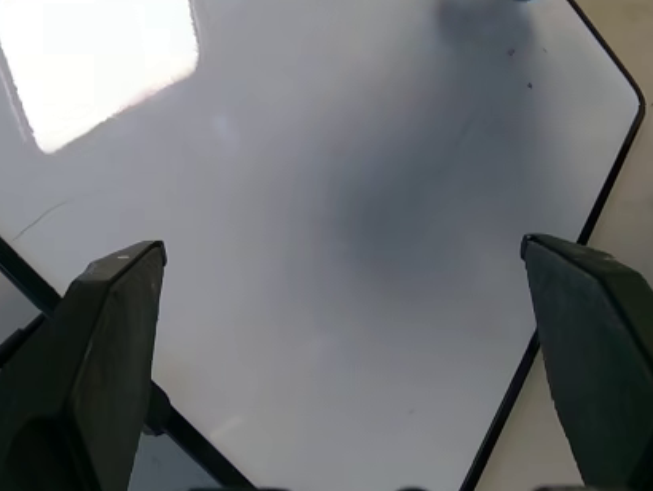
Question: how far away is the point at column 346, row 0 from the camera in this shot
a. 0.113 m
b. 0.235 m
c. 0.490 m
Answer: b. 0.235 m

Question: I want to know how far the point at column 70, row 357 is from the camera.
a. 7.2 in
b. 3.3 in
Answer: b. 3.3 in

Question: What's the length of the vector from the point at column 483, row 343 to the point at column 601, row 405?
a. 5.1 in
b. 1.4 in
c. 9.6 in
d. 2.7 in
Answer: a. 5.1 in

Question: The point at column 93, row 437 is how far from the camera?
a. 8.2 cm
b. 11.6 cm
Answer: a. 8.2 cm

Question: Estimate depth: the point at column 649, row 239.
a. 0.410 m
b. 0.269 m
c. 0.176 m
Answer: b. 0.269 m

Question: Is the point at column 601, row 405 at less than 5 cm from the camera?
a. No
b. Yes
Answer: a. No

